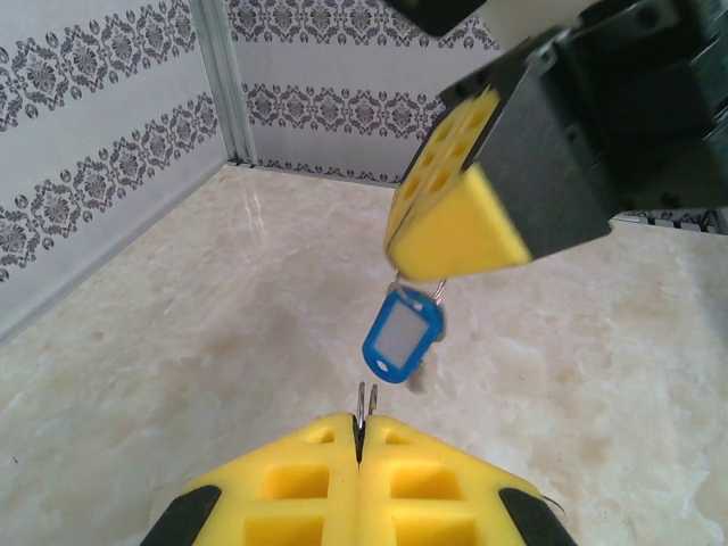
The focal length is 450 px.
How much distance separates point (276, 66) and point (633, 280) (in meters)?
0.577

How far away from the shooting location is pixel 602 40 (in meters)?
0.133

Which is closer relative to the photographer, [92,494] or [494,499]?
[494,499]

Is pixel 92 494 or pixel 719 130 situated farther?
pixel 92 494

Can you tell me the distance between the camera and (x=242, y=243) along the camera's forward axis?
22.28 inches

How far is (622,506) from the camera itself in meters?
0.302

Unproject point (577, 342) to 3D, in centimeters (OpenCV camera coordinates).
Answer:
(20.5, 6.1, 41.2)

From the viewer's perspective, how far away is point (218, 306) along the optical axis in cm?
48.0

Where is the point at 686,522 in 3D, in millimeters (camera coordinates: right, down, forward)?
(217, 162, 292)

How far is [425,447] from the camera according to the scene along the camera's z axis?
0.252 feet

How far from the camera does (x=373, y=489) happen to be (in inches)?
2.53

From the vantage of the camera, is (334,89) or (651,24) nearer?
(651,24)

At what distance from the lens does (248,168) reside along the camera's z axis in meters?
0.725

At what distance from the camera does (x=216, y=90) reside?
0.727m

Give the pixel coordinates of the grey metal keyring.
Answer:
(362,400)

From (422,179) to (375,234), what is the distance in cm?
41.3

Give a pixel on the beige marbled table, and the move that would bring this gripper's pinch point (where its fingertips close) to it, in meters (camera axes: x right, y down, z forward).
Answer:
[206,330], offset (-0.153, 0.020, 0.360)

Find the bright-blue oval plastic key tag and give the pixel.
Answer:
(400,332)

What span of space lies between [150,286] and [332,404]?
0.891ft

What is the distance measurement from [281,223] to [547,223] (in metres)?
0.491
